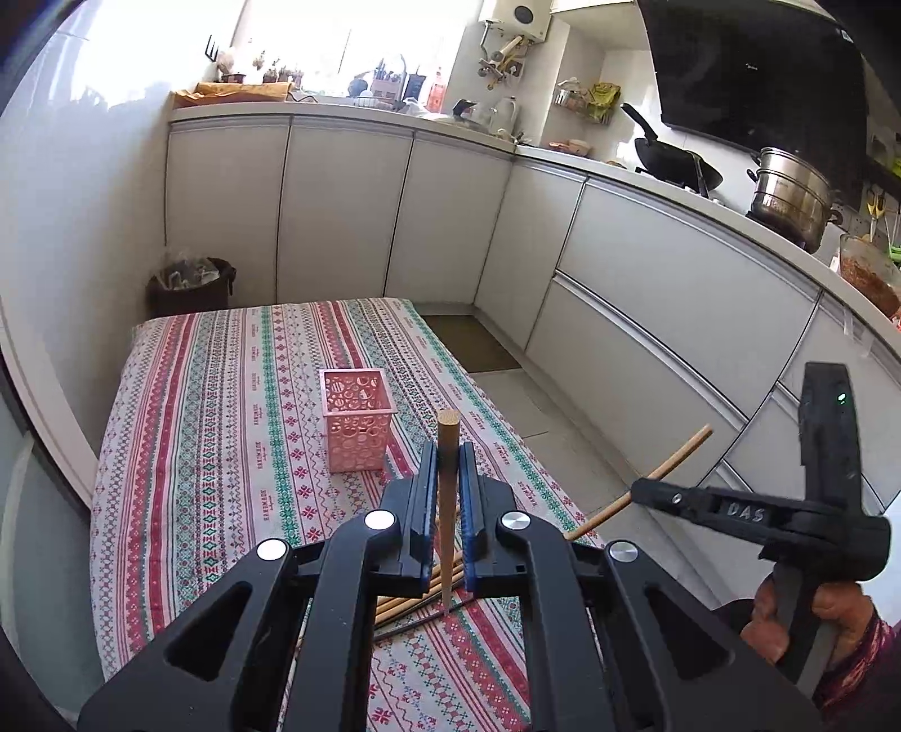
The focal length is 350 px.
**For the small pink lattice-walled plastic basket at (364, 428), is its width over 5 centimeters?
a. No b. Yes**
b

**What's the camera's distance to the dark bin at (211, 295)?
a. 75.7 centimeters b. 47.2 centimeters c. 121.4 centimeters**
a

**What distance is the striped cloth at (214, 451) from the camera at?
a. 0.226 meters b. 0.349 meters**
b

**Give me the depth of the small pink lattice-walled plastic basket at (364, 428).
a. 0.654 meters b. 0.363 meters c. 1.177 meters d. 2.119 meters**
b

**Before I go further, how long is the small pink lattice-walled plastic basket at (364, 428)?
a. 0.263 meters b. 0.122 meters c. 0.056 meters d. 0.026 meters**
b

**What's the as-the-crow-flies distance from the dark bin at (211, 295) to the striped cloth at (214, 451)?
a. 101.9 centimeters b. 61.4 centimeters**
b

